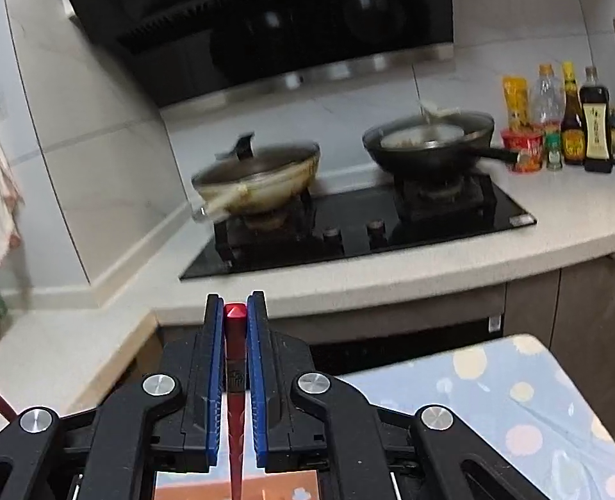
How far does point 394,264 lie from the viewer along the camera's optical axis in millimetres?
718

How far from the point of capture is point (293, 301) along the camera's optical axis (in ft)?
2.29

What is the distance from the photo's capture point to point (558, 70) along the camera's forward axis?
907 mm

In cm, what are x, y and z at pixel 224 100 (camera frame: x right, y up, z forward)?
(-23.6, 43.6, 108.9)

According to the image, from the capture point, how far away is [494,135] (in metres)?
1.10

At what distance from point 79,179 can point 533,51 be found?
131.4 cm

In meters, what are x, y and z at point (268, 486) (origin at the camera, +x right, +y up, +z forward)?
(-0.022, -0.191, 0.278)

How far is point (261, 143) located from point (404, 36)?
538 millimetres

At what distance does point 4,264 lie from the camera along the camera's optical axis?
2.533ft

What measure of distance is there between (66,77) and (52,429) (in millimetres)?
921

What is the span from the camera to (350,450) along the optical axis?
0.215 feet

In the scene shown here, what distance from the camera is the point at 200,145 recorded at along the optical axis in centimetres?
120.5

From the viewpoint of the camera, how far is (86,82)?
2.597ft

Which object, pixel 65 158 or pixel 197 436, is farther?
pixel 65 158

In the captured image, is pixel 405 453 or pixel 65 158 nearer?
pixel 405 453

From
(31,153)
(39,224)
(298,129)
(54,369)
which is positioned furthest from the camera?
(298,129)

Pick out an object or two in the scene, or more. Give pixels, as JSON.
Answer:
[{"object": "bright red chopstick", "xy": [234, 452]}]

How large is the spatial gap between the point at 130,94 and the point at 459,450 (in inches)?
45.75
